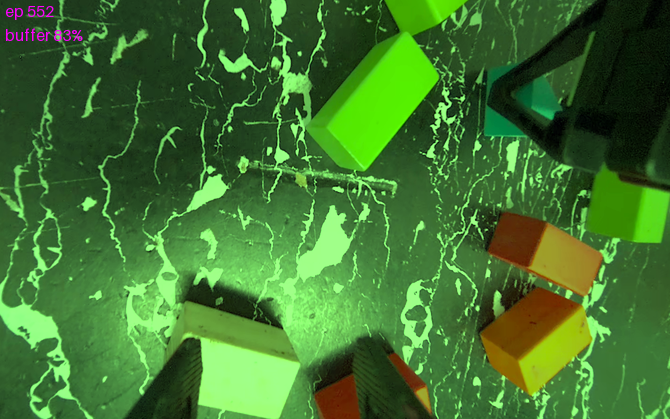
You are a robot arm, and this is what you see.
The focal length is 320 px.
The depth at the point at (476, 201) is 22.7 cm.
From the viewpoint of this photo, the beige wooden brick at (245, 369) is 14.7 cm away.
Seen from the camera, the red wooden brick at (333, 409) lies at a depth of 19.0 cm.
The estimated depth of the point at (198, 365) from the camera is 8.1 cm.
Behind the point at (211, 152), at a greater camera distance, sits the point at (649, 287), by 17.7 cm.
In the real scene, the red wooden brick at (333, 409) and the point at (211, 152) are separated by 14.9 cm, point to point.
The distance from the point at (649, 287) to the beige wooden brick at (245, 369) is 35.2 cm.
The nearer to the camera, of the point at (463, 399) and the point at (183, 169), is the point at (183, 169).
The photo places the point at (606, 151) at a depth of 11.9 cm.
